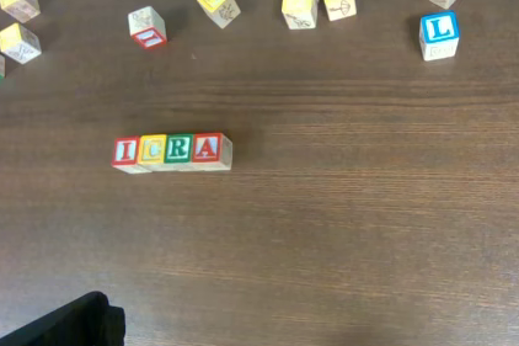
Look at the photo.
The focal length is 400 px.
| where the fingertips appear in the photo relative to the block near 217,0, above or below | below |
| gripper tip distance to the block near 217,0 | 423 millimeters |
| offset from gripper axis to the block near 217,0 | left 103 millimeters and up 60 millimeters |
